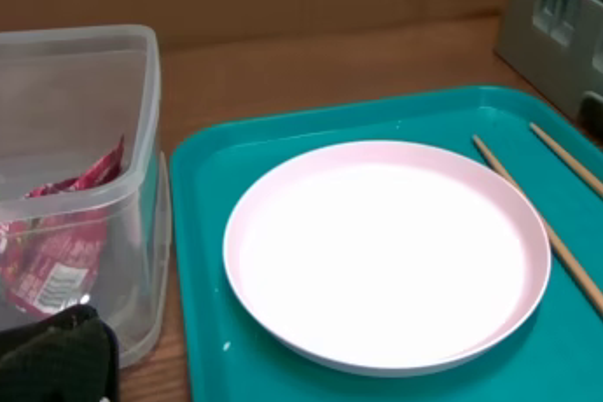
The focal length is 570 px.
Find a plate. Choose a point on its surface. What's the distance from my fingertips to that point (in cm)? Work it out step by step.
Where the fingertips would meet: pixel (375, 337), depth ≈ 9.5 cm
Plate: pixel (388, 249), depth ≈ 34.3 cm
Forward = object depth - fingertip depth = 34.3 - 9.5 = 24.8 cm
Right of the fingertips ≈ 0.6 cm
Down from the fingertips ≈ 3.4 cm
Total distance = √(forward² + right² + down²) = √(24.8² + 0.6² + 3.4²) = 25.0 cm
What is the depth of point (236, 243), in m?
0.324
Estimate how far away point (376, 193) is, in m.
0.383
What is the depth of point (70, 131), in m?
0.382
